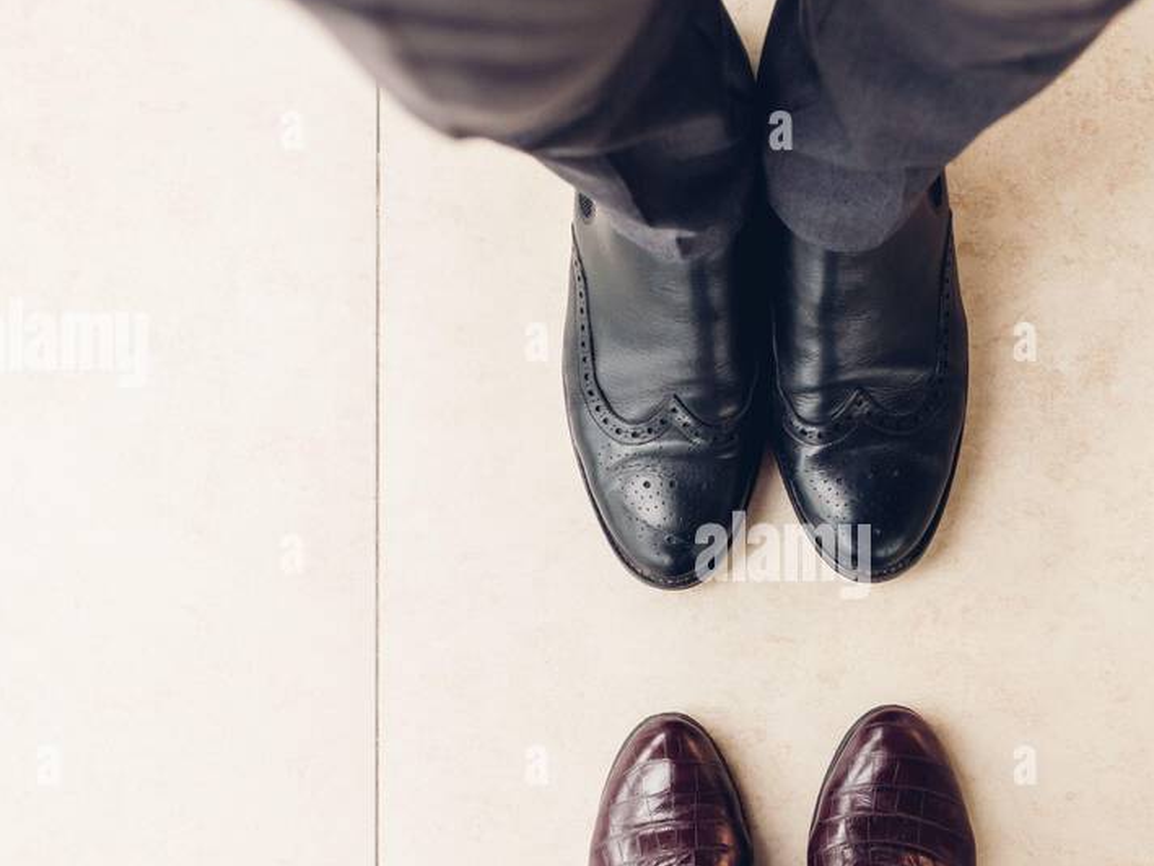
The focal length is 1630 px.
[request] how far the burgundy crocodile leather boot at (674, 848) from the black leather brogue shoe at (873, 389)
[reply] about 0.271 m
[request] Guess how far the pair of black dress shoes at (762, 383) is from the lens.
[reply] about 0.871 m
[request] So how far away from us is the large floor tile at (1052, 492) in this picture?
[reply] about 0.920 m
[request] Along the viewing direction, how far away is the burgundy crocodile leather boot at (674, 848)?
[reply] about 0.891 m
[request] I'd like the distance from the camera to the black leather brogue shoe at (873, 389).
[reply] about 0.850 m
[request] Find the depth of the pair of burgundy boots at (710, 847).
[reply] about 0.900 m
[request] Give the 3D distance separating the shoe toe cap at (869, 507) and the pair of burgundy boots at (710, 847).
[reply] about 0.208 m
